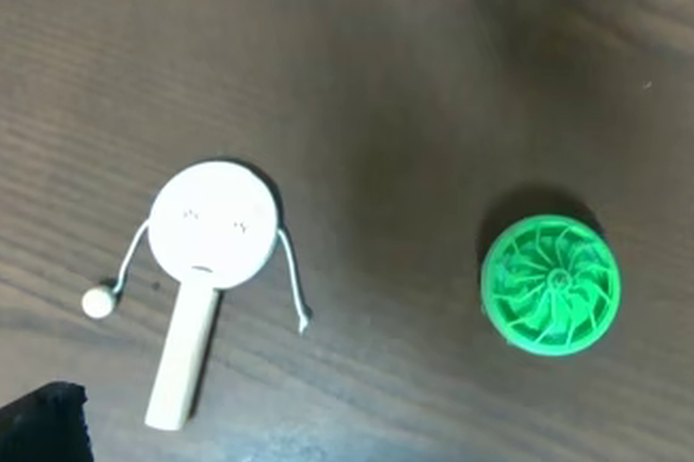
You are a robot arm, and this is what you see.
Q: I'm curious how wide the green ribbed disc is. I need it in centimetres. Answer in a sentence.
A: I'd estimate 5.0 cm.
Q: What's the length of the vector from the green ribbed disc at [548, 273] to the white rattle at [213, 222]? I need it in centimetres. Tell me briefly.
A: Roughly 13.0 cm in a straight line.
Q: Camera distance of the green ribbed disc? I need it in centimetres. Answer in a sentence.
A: The depth is 25.4 cm.
